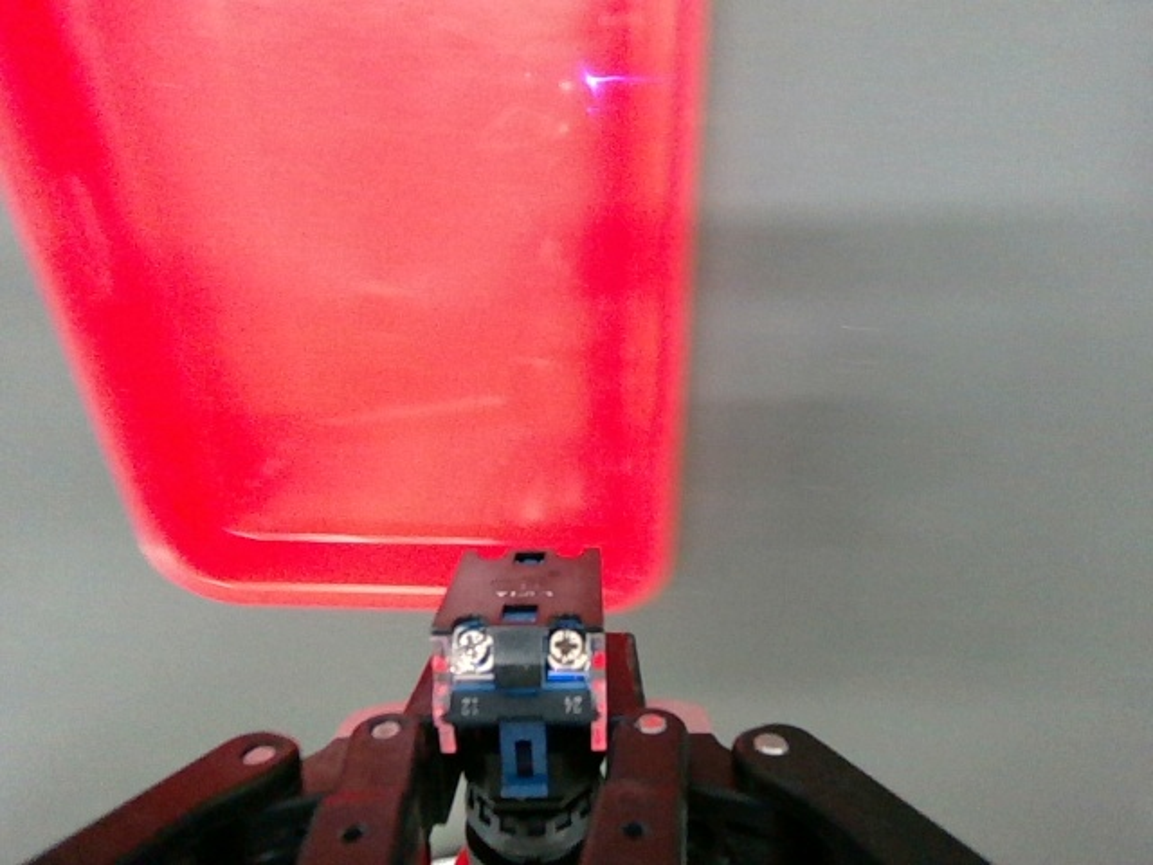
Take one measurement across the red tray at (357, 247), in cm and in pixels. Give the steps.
Actual size ≈ 27.4 cm
Edge pixels: (51, 303), (685, 303)
Size in the image = 685 − 51 = 634 px
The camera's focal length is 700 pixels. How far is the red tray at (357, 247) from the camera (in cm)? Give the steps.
Distance from the camera = focal length × actual size / size in the image = 700 × 27.4 / 634 = 30.3 cm
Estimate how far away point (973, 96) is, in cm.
26.9
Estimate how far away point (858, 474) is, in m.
0.35
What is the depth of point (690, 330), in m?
0.32
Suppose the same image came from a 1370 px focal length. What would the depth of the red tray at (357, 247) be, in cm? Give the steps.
Distance from the camera = focal length × actual size / size in the image = 1370 × 27.4 / 634 = 59.2 cm
